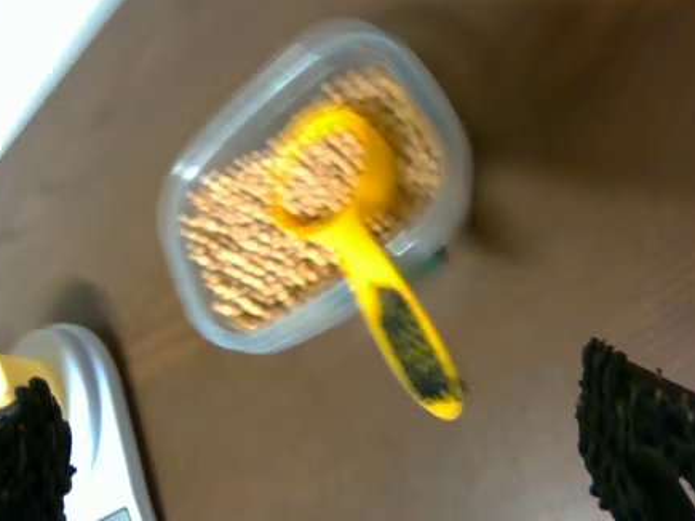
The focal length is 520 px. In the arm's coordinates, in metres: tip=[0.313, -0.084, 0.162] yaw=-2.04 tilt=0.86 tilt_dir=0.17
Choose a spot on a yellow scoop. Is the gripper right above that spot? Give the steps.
Yellow scoop: at (406, 336)
Going straight down, the gripper lands at: (465, 390)
Gap right in the image ≈ -0.022 m
Gap up in the image ≈ 0.017 m
Image right, in the arm's axes = (cos(yaw), sin(yaw)) = (cos(-2.04), sin(-2.04)) = (-0.452, -0.892)
Image up, in the arm's axes = (-sin(yaw), cos(yaw)) = (0.892, -0.452)
Move = gap right × image right + gap up × image up = -0.022 × (-0.452, -0.892) + 0.017 × (0.892, -0.452) = (0.025, 0.012) m
Target = tip + move = (0.313, -0.084) + (0.025, 0.012) = (0.338, -0.072) m
Distance to move = √(0.025² + 0.012²) = 0.028 m
Lined up (within 0.02 m)? 0.028 ≥ 0.02, so no
